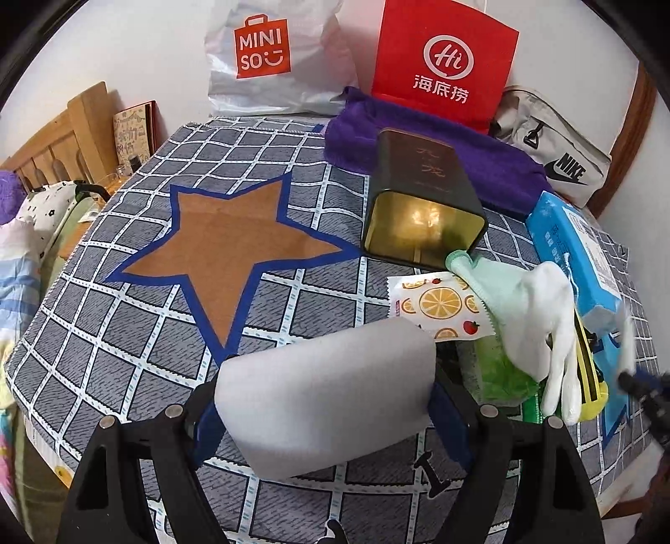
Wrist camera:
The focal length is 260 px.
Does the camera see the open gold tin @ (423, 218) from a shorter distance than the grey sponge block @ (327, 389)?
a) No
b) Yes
a)
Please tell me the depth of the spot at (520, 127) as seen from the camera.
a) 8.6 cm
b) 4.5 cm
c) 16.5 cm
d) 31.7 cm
d)
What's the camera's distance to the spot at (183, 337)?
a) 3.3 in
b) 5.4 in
b)
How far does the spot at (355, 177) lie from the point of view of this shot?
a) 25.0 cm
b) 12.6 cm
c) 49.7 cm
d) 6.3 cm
a)
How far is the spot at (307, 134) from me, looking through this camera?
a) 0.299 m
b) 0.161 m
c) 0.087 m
a)
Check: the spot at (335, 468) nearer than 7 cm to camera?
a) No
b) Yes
a)
